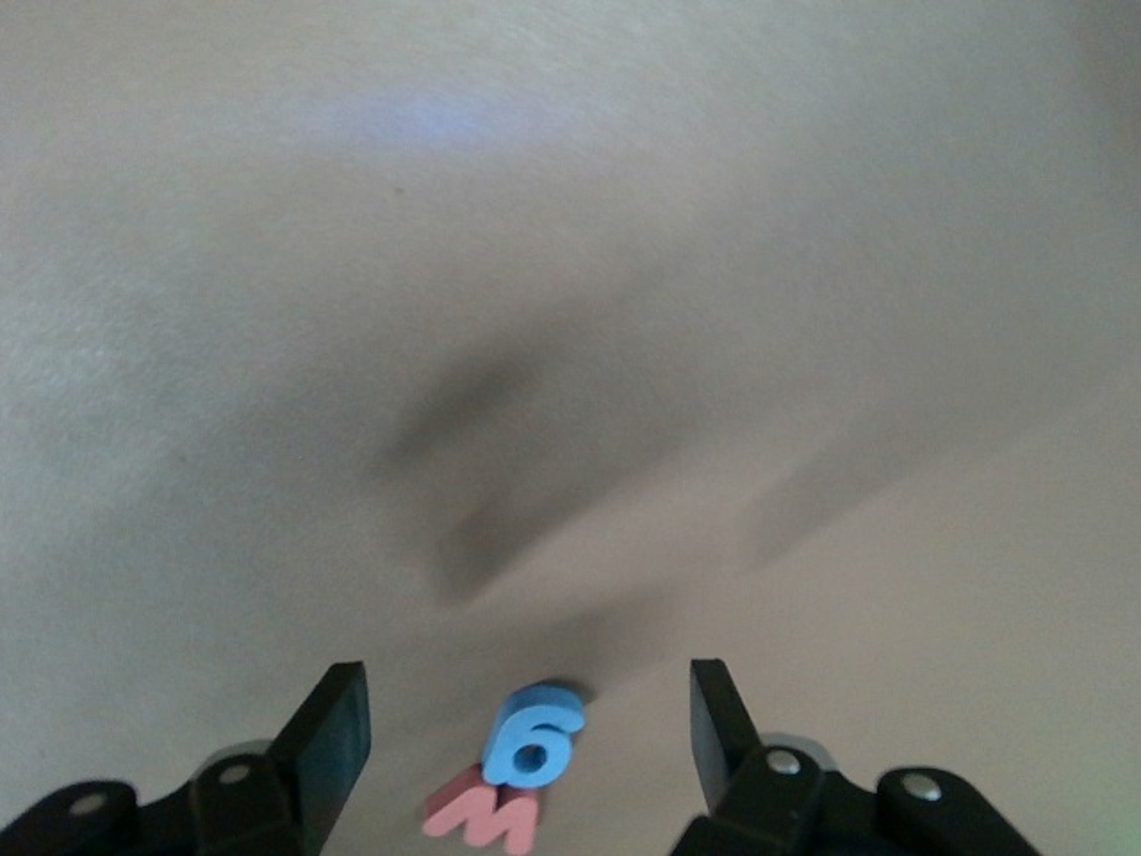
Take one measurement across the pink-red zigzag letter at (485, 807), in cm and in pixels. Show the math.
Physical size: about 3.3 cm
Edge pixels: (433, 795), (537, 820)
Size in the image = sqrt((537 - 433)^2 + (820 - 795)^2) = 107 px
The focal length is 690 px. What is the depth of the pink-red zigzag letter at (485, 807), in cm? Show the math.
Distance = focal length * physical size / size in the image = 690 * 3.3 / 107 = 21.3 cm
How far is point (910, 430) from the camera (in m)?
0.183
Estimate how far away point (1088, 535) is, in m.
0.207
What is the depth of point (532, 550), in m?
0.181
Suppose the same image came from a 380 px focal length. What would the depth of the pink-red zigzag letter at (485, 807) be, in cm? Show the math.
Distance = focal length * physical size / size in the image = 380 * 3.3 / 107 = 11.7 cm
